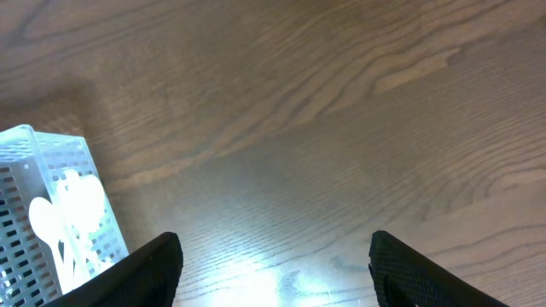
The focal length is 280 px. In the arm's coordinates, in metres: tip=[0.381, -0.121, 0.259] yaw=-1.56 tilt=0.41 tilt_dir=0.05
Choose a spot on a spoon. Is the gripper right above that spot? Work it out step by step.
Spoon: pixel (46, 223)
Where the gripper would land: (274, 175)
Offset right in the image ≈ -0.301 m
Offset up in the image ≈ -0.064 m
Image right, in the arm's axes = (cos(yaw), sin(yaw)) = (cos(-1.56), sin(-1.56)) = (0.011, -1.000)
Image up, in the arm's axes = (-sin(yaw), cos(yaw)) = (1.000, 0.011)
Move = offset right × image right + offset up × image up = -0.301 × (0.011, -1.000) + (-0.064) × (1.000, 0.011) = (-0.067, 0.300) m
Goal = tip + move = (0.381, -0.121) + (-0.067, 0.300) = (0.314, 0.179) m
Distance to move = √((-0.067)² + 0.300²) = 0.307 m
Lined up (within 0.02 m)? 0.307 ≥ 0.02, so no
